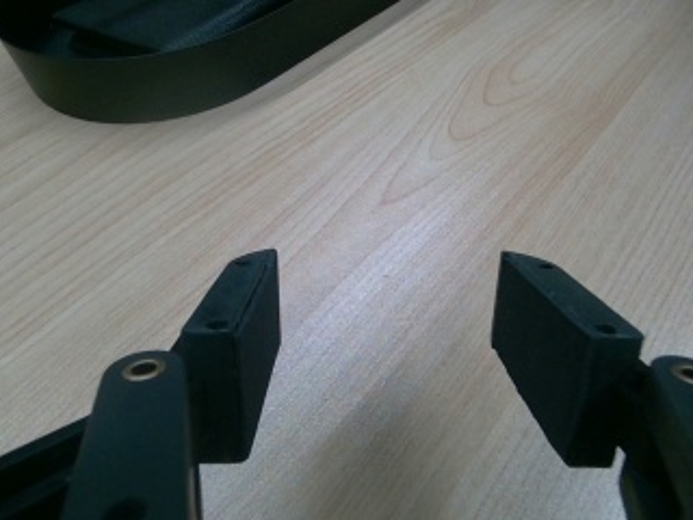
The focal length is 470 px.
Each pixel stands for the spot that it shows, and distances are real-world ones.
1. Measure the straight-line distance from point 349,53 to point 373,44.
1.4 cm
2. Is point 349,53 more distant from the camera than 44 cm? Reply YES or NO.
NO
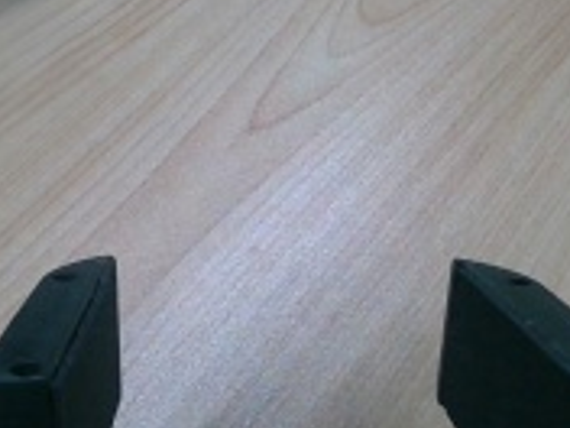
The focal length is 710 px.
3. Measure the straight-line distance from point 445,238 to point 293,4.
8.2 cm
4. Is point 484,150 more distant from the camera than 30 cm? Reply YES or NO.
NO
